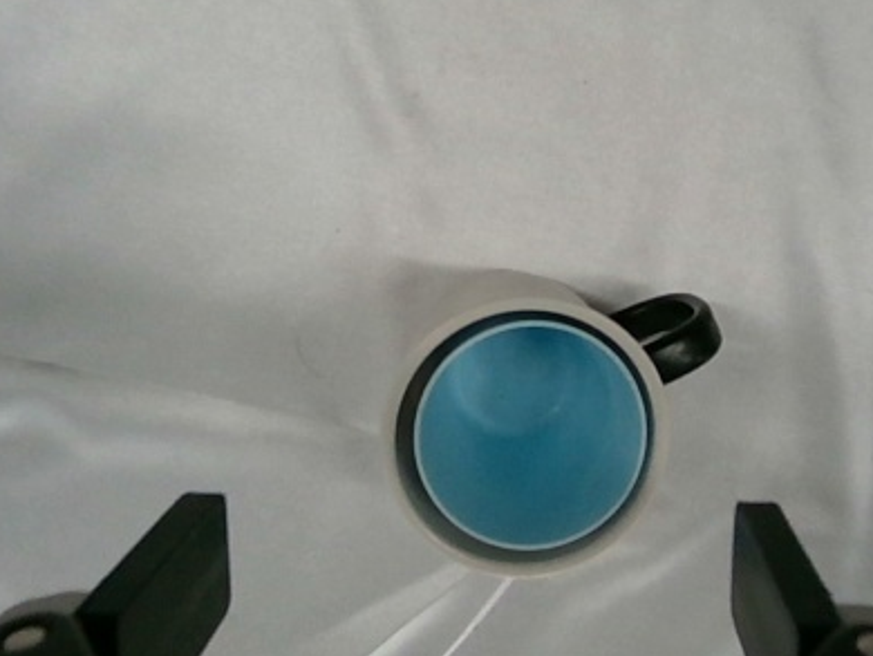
### Are your fingers closer to the mug @ [527, 422] or the cloth @ [265, 3]?
Looks like the mug.

